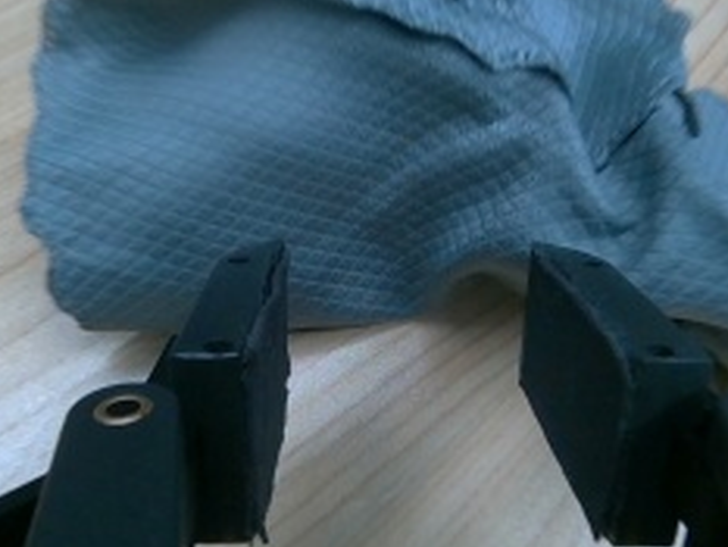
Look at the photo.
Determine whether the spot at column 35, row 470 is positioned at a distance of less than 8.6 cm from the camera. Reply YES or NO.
NO
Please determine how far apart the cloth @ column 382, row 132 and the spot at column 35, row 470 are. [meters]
~0.089 m
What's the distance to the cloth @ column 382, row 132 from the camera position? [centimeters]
~12.4 cm
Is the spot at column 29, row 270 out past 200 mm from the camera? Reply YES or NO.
NO
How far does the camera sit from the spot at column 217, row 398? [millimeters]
~72 mm
